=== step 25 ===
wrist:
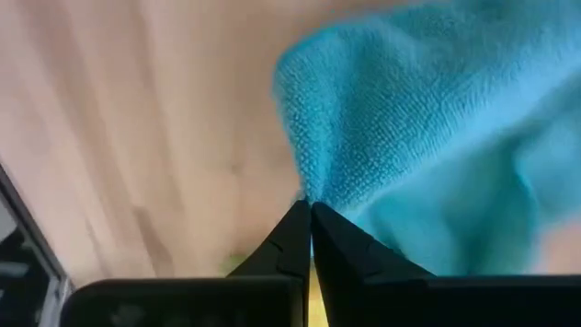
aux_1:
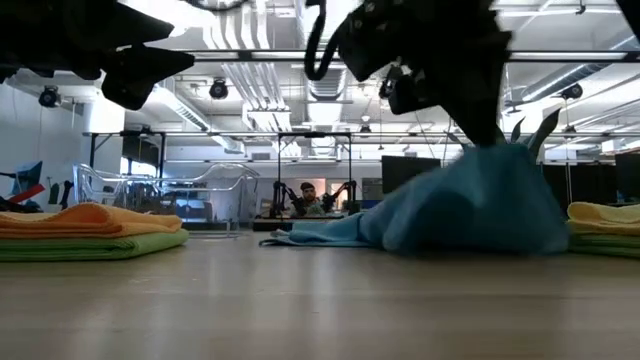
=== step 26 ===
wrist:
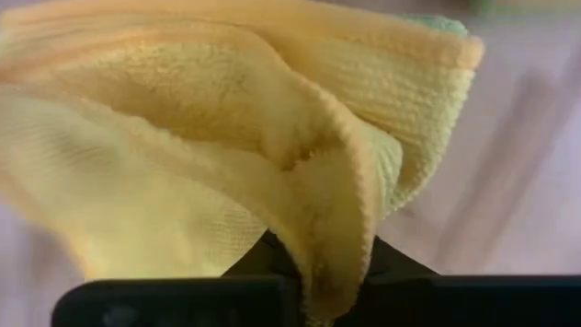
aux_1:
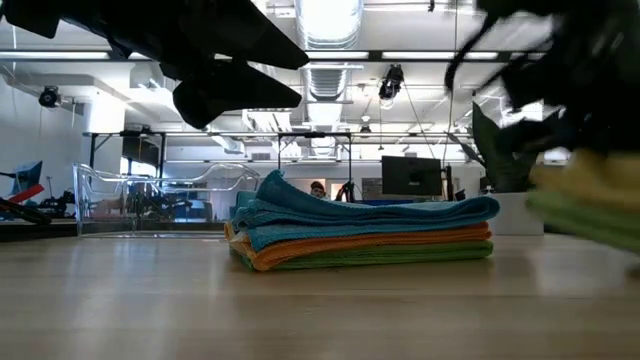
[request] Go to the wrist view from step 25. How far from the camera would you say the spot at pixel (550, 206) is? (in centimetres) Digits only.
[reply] 18.8
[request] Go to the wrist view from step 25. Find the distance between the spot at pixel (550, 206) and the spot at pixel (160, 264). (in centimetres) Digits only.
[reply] 30.6
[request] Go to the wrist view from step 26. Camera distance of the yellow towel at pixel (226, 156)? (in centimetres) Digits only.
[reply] 11.0
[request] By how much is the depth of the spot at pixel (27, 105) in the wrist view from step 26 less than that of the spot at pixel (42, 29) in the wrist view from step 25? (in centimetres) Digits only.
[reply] 5.1
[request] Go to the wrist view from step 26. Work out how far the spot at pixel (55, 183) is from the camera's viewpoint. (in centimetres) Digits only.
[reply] 13.0
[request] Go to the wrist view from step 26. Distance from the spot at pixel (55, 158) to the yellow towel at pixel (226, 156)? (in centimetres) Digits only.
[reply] 7.8
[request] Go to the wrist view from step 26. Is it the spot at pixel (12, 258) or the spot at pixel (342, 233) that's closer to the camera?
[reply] spot at pixel (342, 233)
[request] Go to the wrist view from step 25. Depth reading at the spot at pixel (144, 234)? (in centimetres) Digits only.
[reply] 25.4
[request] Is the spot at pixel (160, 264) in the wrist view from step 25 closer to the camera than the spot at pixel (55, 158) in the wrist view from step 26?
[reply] no
